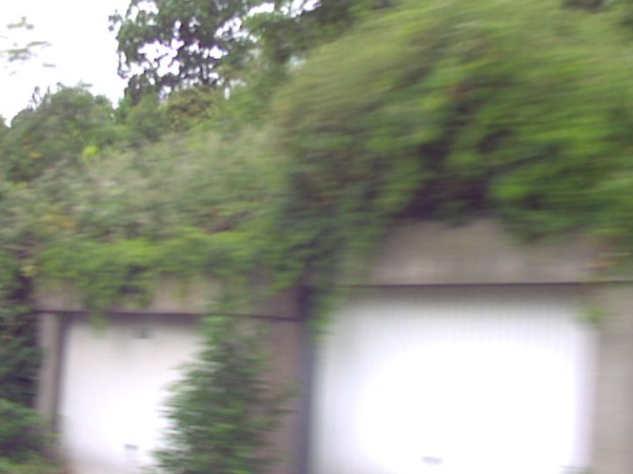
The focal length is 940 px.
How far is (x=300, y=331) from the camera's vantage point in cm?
961

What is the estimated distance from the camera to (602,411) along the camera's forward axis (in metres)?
7.43

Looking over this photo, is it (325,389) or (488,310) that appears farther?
(325,389)

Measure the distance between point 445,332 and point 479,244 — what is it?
880mm

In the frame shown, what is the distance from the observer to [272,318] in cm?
932

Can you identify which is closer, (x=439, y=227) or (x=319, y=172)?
(x=439, y=227)

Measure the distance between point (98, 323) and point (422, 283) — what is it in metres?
3.75

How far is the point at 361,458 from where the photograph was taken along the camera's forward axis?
899 cm

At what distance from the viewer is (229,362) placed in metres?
9.07

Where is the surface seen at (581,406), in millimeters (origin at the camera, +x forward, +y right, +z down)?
(7796, 2038, 1313)

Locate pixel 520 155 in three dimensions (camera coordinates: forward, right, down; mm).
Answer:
(8020, 1568, -608)

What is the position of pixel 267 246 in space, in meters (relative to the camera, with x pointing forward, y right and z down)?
(9.24, -0.48, 0.09)

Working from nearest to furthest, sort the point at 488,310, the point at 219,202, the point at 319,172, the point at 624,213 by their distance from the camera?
1. the point at 624,213
2. the point at 488,310
3. the point at 319,172
4. the point at 219,202

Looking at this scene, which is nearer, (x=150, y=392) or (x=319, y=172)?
(x=319, y=172)

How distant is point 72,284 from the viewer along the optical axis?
10562 mm

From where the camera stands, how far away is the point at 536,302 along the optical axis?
8.16 m

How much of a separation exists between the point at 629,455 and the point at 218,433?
3.64 meters

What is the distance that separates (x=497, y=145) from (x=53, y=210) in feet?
18.6

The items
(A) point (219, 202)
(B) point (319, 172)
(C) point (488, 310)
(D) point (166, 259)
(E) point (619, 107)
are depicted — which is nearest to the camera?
(E) point (619, 107)

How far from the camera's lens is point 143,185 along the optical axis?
11.9 metres

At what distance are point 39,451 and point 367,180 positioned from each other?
5373mm

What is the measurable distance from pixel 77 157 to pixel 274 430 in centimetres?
624

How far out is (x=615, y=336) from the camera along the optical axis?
7455mm
